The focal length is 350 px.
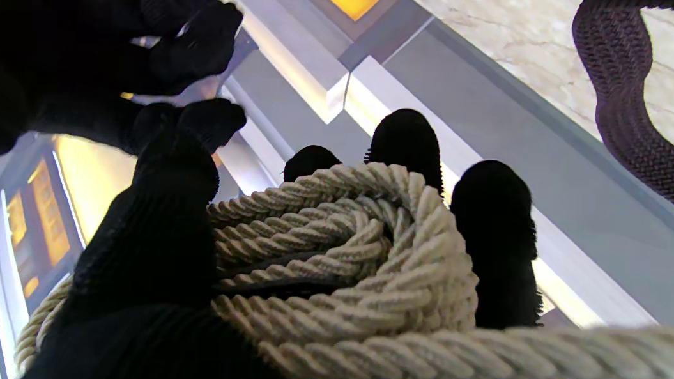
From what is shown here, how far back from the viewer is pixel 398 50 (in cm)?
44.5

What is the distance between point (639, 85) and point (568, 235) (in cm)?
18.1

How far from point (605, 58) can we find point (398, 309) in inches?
7.33

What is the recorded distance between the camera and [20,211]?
694 mm

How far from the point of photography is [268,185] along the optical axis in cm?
46.8

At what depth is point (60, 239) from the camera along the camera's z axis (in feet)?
2.029

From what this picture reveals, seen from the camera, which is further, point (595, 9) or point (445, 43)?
point (445, 43)

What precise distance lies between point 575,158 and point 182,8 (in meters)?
0.379

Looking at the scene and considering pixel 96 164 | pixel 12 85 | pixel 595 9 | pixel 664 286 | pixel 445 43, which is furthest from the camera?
pixel 96 164

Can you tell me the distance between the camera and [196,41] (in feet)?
0.453

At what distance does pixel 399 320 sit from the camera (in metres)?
0.063

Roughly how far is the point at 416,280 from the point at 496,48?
377 millimetres

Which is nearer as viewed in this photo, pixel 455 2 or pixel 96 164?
pixel 455 2

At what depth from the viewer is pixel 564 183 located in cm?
36.2

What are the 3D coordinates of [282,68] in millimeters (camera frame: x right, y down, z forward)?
(-79, -172, 495)

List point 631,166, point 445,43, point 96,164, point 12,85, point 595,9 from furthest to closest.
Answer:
point 96,164 > point 445,43 > point 631,166 > point 595,9 > point 12,85

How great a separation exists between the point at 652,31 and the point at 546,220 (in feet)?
0.698

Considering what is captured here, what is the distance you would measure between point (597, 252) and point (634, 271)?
0.031m

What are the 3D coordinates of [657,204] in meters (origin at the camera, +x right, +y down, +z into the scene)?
(0.294, 0.014, 0.337)

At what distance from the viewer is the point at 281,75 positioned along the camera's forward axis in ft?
1.616

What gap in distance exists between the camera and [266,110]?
0.492 m

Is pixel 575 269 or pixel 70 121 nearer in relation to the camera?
pixel 70 121

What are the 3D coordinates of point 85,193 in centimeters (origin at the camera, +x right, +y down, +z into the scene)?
(-46.6, 0.8, 61.4)
